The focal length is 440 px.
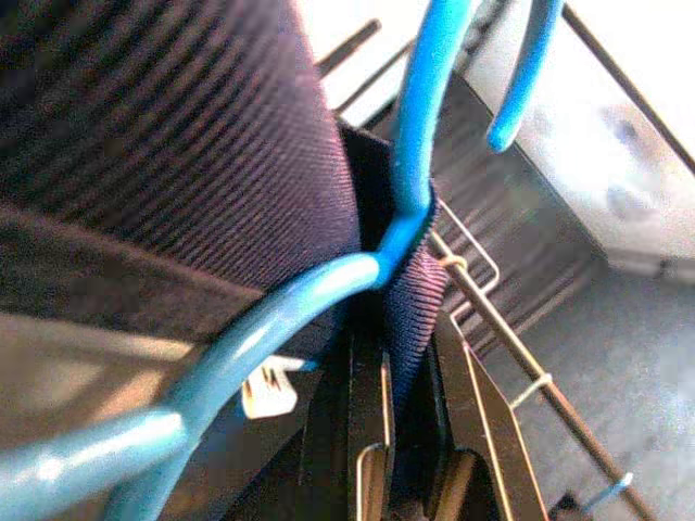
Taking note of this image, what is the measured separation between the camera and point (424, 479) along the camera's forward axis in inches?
2.82

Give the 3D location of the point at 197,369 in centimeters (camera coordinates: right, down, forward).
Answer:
(-2.3, 1.8, 6.6)

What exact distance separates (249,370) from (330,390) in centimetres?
1.4

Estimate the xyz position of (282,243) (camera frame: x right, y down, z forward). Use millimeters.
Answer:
(-10, -1, 68)

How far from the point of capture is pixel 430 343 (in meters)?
0.081

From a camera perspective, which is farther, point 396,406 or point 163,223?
point 396,406

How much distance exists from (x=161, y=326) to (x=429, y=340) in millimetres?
46

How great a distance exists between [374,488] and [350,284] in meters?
0.030

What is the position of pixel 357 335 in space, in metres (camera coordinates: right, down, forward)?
(0.002, 0.015, 0.078)

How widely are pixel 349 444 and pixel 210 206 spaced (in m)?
0.039

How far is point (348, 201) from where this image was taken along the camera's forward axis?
0.070 meters

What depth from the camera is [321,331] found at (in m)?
0.084

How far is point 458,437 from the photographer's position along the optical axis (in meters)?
0.066

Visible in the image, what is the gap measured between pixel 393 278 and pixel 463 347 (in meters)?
0.020

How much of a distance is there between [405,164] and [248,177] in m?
0.026

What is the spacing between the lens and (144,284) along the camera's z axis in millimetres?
62

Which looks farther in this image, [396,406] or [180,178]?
[396,406]

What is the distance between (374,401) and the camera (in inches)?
2.70

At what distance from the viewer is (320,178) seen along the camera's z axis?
6.7cm

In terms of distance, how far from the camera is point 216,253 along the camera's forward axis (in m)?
0.063
